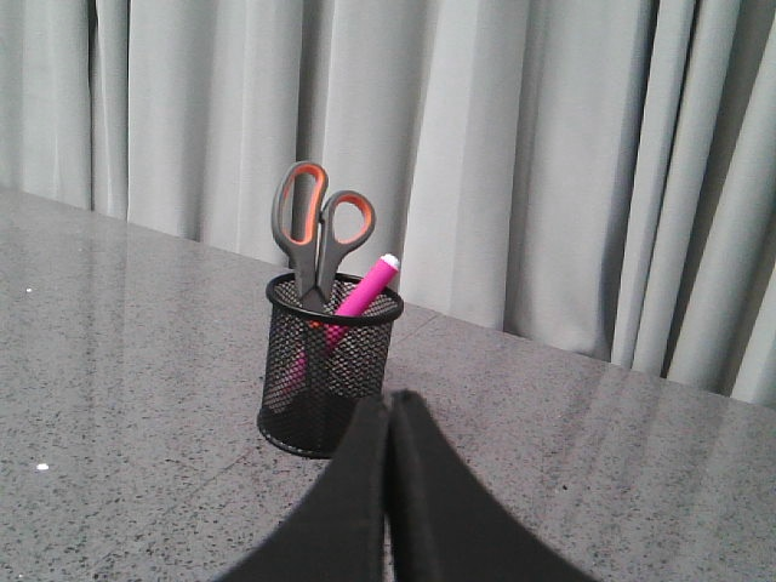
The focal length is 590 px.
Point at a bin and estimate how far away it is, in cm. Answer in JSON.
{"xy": [324, 364], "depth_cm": 35.7}
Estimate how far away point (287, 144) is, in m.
0.732
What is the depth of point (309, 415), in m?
0.366
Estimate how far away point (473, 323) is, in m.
0.662
